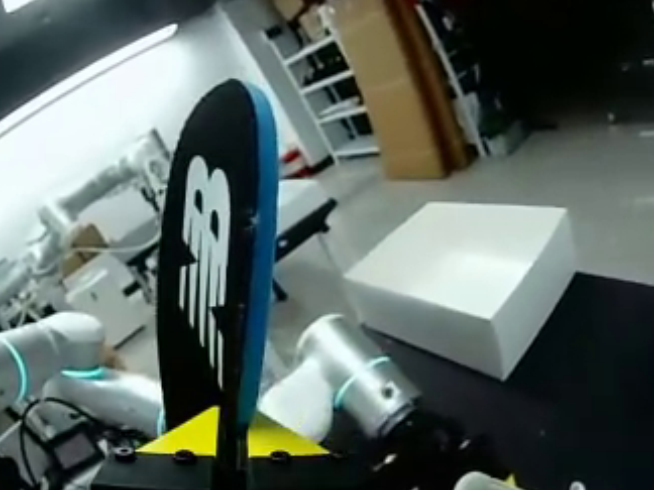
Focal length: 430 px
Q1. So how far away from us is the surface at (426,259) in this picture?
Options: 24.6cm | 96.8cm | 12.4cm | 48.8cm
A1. 96.8cm

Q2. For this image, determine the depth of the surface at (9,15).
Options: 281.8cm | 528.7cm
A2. 281.8cm

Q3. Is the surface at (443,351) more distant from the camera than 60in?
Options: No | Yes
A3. No

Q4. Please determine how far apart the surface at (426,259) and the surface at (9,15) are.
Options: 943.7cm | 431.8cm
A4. 431.8cm

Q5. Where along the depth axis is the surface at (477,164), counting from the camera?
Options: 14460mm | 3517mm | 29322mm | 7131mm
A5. 3517mm

